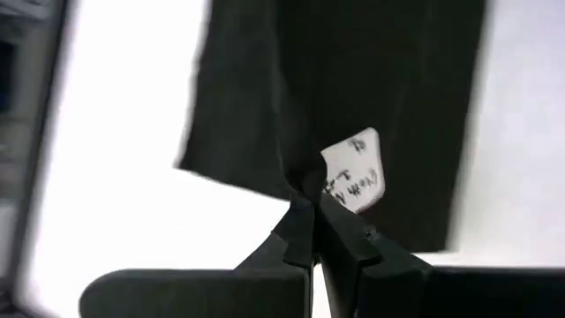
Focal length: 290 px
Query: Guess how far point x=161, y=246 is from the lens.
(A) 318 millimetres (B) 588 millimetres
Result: A
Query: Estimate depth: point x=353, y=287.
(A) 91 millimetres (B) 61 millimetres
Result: B
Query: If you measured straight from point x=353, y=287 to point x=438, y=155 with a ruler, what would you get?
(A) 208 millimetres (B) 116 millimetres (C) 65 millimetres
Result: A
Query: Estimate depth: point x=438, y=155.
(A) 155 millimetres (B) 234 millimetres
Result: B
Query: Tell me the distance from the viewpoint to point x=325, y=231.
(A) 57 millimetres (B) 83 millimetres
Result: B
